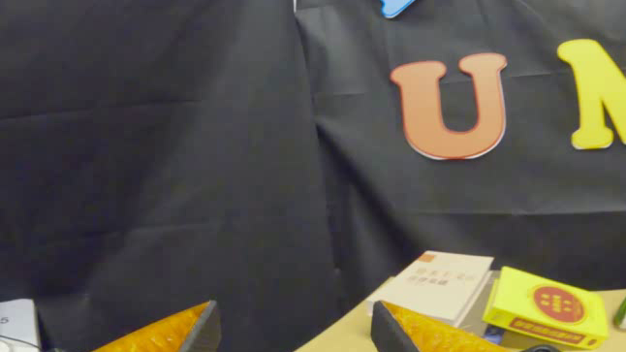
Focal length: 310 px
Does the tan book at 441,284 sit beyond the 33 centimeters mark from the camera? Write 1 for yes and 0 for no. 1
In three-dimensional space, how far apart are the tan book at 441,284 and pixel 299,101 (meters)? My estimate is 0.709 meters.
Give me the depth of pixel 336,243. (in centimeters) Looks like 99.1 centimeters.
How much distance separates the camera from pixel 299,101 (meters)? Around 0.933 meters.
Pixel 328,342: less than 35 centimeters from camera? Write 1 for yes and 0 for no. 0
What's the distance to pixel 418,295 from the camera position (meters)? 0.467 meters.
